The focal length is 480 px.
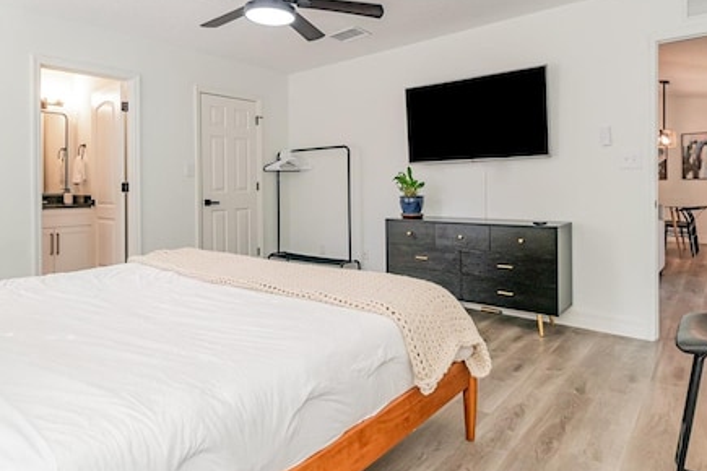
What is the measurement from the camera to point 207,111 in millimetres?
4609

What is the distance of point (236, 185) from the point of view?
4.98m

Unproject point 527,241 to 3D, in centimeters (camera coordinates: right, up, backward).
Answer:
(125, -3, -346)

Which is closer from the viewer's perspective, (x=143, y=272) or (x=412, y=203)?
(x=143, y=272)

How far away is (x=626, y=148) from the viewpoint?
132 inches

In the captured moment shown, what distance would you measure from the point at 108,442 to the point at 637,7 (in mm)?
3872

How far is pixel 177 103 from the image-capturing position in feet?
14.3

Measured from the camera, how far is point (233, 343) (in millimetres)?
1424

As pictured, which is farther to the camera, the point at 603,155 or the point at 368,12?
the point at 603,155

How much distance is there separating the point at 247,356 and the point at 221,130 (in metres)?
3.88

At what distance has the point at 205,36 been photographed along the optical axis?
401cm

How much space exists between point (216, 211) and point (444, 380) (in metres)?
3.45

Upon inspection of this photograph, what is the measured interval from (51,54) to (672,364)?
4766mm

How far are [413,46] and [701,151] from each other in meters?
5.83

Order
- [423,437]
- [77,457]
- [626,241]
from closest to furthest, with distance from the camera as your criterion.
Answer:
[77,457] < [423,437] < [626,241]

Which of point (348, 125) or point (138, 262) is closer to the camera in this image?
point (138, 262)

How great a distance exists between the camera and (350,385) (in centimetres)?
147

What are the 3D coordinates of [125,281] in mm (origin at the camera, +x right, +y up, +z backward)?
(-1092, -215, -2308)

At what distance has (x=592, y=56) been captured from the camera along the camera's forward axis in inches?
135

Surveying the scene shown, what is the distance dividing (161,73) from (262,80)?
1218 millimetres

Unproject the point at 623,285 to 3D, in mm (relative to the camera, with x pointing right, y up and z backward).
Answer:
(1942, -345, -3488)

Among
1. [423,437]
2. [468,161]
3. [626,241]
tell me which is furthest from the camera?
[468,161]

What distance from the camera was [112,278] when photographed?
7.73 feet
